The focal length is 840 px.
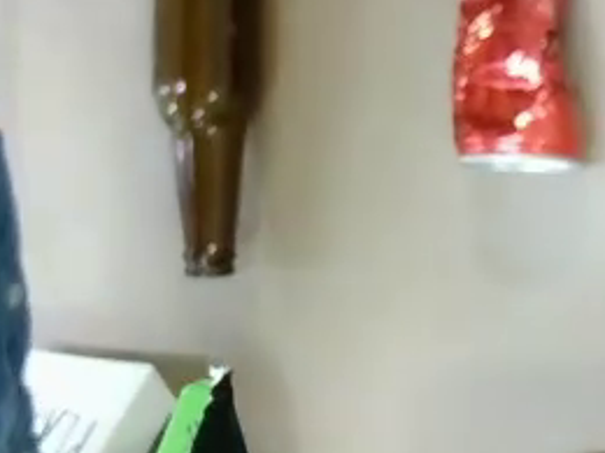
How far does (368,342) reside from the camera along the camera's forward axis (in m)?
0.38

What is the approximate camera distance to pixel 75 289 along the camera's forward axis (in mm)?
495

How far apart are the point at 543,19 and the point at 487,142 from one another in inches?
2.07

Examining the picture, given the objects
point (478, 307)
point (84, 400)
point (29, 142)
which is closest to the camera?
point (478, 307)

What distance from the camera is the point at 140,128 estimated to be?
45.9 cm

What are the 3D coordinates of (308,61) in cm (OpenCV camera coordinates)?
(0.2, -7.8, 39.6)

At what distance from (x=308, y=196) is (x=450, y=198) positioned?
0.239ft

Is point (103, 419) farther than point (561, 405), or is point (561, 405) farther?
point (103, 419)

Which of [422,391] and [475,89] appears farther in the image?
[422,391]

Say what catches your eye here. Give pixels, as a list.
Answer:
- brown glass bottle (208, 70)

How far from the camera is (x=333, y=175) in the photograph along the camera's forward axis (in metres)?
0.39

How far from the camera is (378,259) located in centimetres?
37.8

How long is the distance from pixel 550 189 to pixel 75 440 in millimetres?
248

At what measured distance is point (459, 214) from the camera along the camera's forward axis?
1.164ft

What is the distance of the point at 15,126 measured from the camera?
0.52m

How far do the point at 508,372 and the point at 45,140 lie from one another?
0.32 m

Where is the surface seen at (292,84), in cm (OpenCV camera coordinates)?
(-0.6, -6.8, 40.1)

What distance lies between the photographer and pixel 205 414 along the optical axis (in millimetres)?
132
